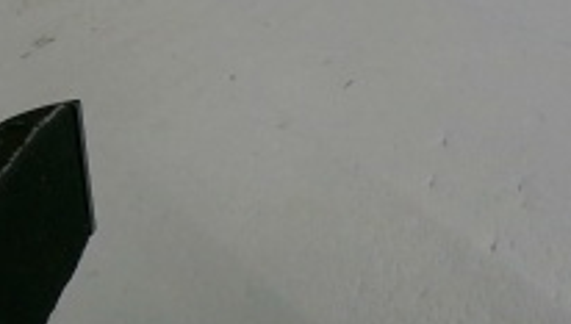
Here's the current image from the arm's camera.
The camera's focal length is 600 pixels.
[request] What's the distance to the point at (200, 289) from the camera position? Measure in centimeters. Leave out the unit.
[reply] 17
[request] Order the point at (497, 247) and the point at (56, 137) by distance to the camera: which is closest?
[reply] point at (56, 137)
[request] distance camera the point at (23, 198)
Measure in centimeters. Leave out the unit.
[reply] 8
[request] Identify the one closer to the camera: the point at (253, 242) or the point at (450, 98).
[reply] point at (253, 242)
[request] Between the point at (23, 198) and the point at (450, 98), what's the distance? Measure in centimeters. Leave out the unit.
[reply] 17
